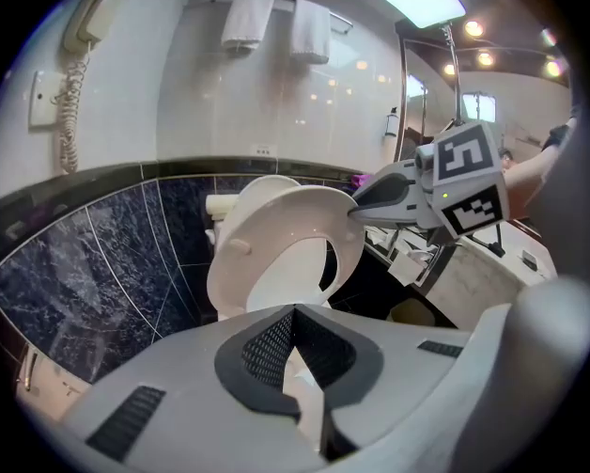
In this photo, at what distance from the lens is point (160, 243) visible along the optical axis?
415mm

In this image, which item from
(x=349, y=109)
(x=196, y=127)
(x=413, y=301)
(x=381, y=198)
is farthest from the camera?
(x=413, y=301)

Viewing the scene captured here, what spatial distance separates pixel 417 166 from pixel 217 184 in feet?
1.89

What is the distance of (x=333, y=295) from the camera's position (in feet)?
3.44

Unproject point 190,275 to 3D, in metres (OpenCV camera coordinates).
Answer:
(-0.534, 0.206, 0.616)

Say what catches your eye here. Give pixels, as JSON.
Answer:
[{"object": "tilted seat", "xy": [234, 258]}]

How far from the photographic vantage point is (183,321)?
0.50 m

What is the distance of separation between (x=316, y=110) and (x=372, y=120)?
0.33 metres

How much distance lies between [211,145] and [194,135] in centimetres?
7.2

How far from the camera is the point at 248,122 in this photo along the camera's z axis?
0.41m

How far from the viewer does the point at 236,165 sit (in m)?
0.47

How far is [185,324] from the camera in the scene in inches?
20.03

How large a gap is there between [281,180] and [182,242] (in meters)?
0.51

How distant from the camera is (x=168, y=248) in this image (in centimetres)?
48.0

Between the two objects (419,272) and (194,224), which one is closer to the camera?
(419,272)

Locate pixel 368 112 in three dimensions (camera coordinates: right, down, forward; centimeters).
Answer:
(36.6, -60.6, 51.5)

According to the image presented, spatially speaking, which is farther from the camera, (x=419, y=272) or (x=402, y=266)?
(x=402, y=266)

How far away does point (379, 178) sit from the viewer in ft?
0.61
